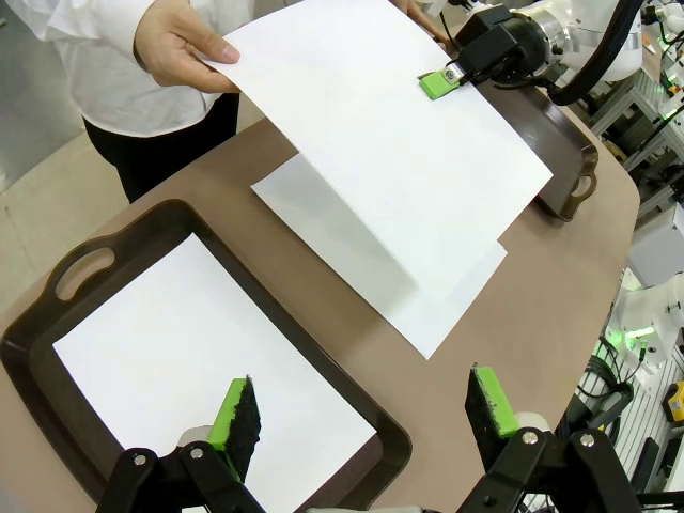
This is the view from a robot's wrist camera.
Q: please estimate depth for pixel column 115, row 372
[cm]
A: 34.0 centimetres
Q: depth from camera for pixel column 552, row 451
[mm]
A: 86 millimetres
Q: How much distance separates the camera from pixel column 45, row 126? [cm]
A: 130.9 centimetres
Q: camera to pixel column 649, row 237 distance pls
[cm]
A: 152.4 centimetres
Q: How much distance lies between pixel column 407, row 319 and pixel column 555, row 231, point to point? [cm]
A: 32.8 centimetres
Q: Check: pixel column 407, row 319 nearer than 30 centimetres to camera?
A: No
